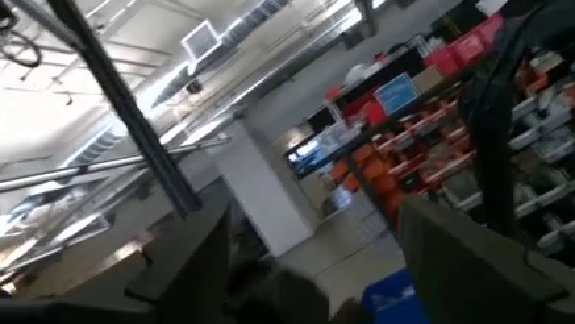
Operator: Based on this photo, what's the distance between the surface at column 563, row 57 and the surface at column 294, row 179? A rough figure will do.
Robot: approx. 12 feet
Operator: What distance is the surface at column 563, row 57 from the camera at? A rough figure will do.
Robot: approx. 7 feet
Operator: Of the two, the surface at column 242, row 67 and the surface at column 495, row 28, which one is farther back?
Robot: the surface at column 242, row 67
Operator: What's the distance to the surface at column 255, row 212 from the camera position? A rough figure will do.
Robot: approx. 18 feet
